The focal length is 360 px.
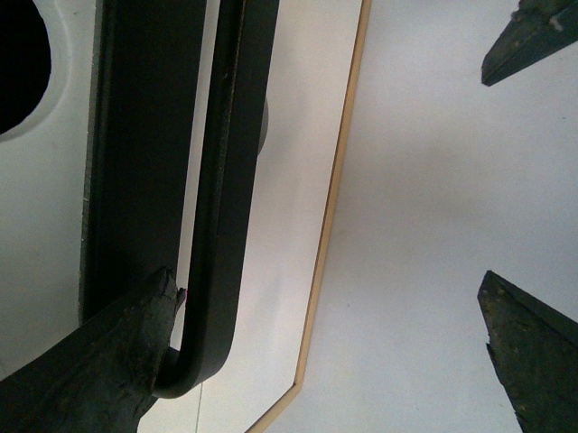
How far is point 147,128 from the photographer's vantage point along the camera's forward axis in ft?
0.290

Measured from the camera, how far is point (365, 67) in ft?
0.769

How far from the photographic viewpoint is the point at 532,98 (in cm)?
19.0

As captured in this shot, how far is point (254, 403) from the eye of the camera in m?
0.200

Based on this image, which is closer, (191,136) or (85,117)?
(85,117)

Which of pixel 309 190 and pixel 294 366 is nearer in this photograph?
pixel 309 190

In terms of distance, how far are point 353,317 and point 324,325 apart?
0.89 inches

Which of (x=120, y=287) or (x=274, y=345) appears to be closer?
(x=120, y=287)

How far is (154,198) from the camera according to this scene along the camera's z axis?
0.310ft

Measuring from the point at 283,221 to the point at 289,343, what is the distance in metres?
0.086

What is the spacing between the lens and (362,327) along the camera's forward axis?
240 millimetres

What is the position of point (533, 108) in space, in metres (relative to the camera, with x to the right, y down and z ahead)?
(0.130, -0.060, 0.190)

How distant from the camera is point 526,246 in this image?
19.4 centimetres

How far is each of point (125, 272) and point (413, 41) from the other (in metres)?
0.213

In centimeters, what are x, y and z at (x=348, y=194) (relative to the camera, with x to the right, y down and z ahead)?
(4.0, -1.8, 24.3)

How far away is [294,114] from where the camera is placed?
0.586 ft

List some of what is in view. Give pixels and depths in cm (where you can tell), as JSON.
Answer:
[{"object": "matte black bar handle", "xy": [229, 180], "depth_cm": 7.5}, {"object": "half-round notch", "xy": [19, 63]}]

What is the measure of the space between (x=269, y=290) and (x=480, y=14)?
193 mm
